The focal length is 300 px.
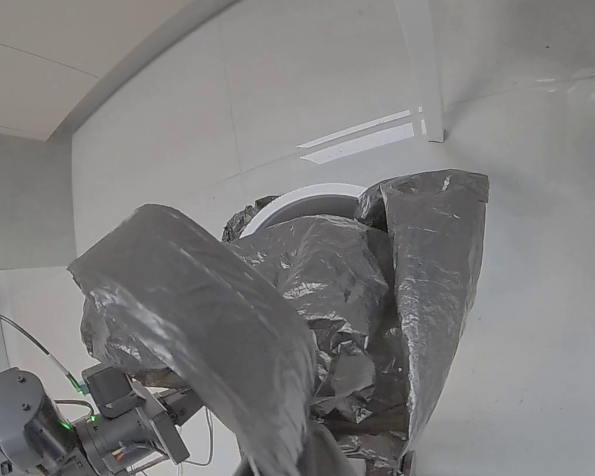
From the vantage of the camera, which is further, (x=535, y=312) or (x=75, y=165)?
(x=75, y=165)

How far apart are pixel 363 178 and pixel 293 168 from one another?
0.138m

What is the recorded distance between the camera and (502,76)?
41.7 centimetres

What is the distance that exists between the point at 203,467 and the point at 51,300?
1.060 m

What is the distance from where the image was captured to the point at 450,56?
45.4 cm

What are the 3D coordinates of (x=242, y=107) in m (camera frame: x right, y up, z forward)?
(-0.117, 0.286, 0.634)

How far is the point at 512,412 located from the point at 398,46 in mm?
670

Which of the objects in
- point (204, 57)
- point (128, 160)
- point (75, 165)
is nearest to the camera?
point (204, 57)

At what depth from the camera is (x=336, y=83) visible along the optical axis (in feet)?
1.780

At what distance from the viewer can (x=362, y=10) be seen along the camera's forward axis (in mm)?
520

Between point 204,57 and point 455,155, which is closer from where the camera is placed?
point 455,155

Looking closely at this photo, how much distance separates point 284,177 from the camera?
585mm

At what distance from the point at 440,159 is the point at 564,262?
0.258 metres

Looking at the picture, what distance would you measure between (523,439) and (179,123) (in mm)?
998

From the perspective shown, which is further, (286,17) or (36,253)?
(36,253)

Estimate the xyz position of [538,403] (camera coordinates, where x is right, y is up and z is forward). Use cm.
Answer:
(41.1, -26.7, 38.1)

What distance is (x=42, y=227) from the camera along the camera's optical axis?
0.850m

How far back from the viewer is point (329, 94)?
548 millimetres

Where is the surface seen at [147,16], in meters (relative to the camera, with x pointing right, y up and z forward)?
(-0.339, 0.521, 0.573)

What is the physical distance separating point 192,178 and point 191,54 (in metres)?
0.348

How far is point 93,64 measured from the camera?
2.161 feet

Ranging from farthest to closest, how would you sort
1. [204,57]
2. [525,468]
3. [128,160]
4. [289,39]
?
[128,160]
[204,57]
[289,39]
[525,468]

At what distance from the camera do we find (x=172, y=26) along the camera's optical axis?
2.222ft
